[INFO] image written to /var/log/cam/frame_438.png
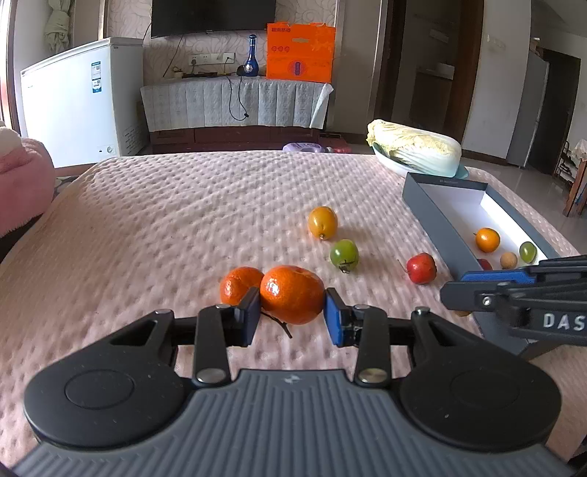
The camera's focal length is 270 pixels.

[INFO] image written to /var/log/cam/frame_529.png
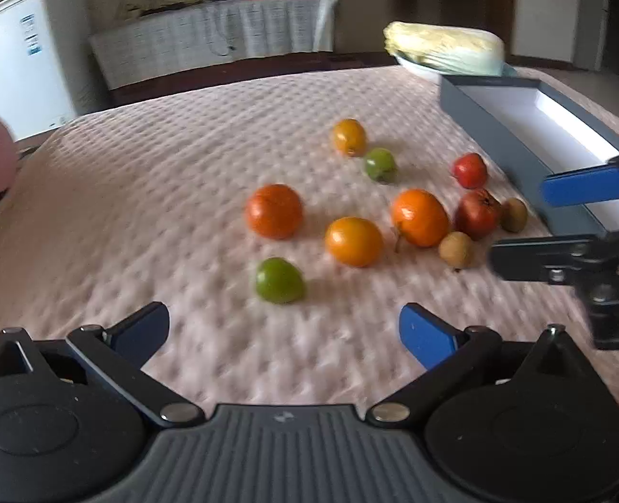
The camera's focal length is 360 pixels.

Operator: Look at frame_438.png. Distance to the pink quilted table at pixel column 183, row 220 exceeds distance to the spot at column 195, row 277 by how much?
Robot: about 7.0 centimeters
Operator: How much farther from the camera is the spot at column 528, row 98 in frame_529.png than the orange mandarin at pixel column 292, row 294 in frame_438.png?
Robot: 26.0 centimeters
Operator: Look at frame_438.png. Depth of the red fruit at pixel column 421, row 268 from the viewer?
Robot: about 23.7 centimeters
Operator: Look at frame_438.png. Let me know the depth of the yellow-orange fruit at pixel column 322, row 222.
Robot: about 28.8 centimeters
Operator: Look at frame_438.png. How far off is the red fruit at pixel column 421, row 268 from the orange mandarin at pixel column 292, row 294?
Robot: about 15.7 centimeters
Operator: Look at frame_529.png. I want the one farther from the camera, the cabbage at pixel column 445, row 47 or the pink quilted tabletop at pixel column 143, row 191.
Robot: the cabbage
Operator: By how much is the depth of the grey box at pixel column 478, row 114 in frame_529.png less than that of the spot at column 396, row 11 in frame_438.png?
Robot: 205.4 centimeters
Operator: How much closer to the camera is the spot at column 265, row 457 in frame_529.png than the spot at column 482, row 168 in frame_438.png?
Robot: 217.2 centimeters
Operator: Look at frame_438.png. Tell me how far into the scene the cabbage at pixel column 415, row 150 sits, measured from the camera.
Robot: about 45.9 centimeters
